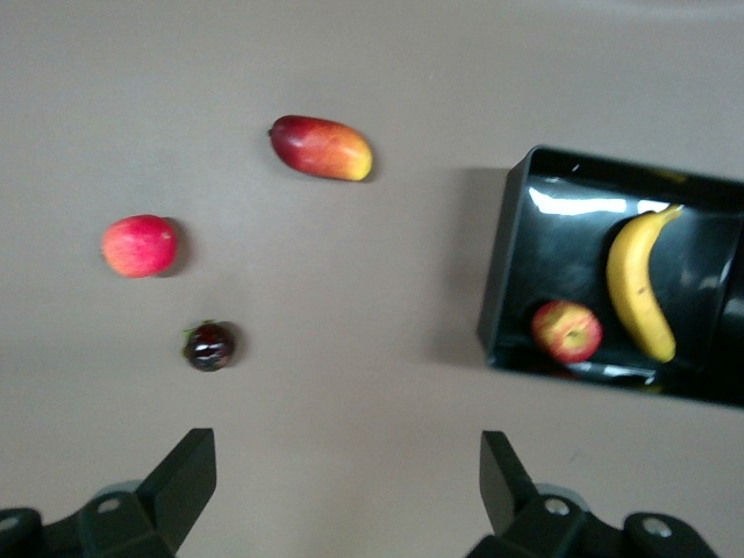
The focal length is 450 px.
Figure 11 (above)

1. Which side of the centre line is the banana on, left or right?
Right.
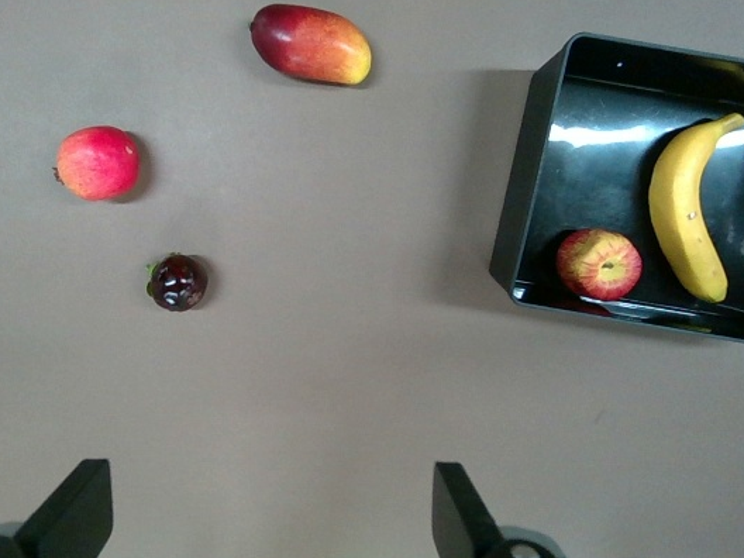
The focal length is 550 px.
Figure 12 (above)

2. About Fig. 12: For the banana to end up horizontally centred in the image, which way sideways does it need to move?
Left.
